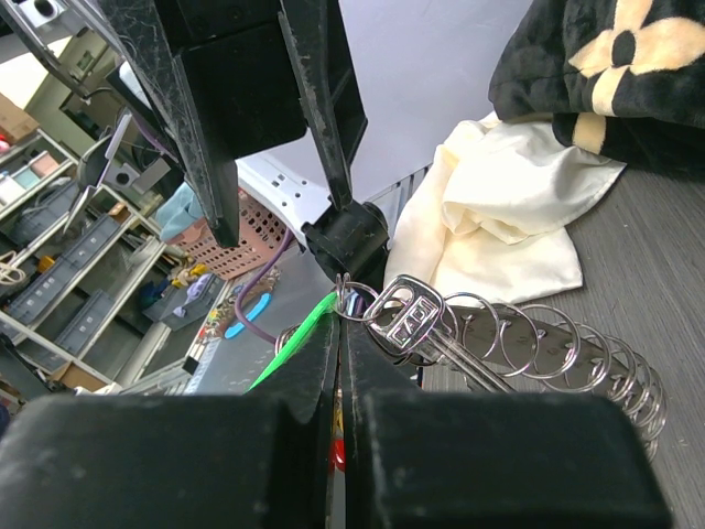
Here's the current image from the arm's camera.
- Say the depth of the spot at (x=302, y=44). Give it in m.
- Roughly 0.145 metres.
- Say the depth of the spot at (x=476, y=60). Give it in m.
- Roughly 0.624 metres.
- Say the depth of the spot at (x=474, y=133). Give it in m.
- Roughly 0.578 metres.
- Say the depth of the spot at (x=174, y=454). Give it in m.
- Roughly 0.031 metres.
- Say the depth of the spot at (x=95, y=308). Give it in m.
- Roughly 3.599 metres.
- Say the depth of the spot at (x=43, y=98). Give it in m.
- Roughly 3.724 metres.
